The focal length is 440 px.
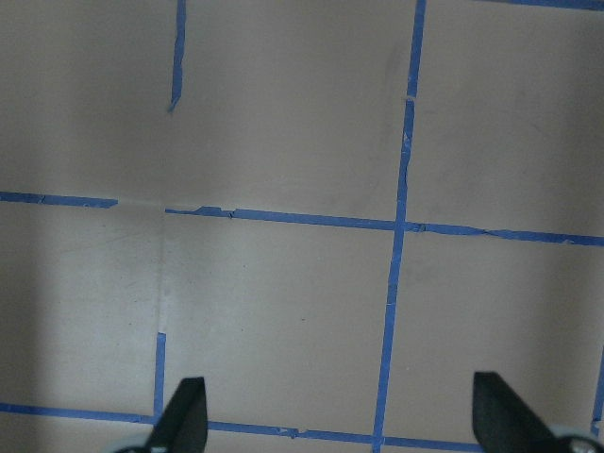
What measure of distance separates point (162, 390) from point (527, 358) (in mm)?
403

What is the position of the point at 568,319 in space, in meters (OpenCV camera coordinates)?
(0.286, 0.100, 0.472)

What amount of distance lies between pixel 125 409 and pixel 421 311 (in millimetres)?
348

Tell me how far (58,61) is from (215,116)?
176 mm

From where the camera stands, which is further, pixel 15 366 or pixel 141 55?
pixel 15 366

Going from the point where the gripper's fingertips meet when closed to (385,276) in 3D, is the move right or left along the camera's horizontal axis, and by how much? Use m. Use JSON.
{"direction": "right", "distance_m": 0.076}

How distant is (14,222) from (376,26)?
0.439 meters

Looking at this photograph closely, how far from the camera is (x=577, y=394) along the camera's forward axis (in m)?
0.479

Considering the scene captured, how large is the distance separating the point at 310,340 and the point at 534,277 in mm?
249

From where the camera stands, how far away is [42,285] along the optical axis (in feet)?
1.584

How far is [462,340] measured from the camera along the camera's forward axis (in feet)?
1.566

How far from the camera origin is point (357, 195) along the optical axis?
1.530 ft

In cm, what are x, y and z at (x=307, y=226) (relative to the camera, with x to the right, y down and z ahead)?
(0.3, -0.1, 47.0)

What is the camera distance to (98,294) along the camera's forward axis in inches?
18.98

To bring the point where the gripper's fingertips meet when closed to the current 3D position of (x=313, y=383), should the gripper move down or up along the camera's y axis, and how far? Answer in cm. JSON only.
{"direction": "down", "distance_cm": 11.6}

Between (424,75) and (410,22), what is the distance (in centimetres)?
5.6

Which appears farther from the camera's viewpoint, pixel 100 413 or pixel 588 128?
pixel 100 413

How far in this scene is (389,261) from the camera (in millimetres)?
472

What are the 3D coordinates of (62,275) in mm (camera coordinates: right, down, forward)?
(-265, 53, 481)

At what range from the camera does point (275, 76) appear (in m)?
0.457

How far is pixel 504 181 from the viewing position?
0.461 meters

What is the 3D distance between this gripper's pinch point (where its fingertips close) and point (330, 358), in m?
0.334

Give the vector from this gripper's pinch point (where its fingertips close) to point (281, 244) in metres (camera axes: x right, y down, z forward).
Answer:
(-0.036, -0.038, 0.313)

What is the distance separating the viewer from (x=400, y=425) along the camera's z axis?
48.7 centimetres
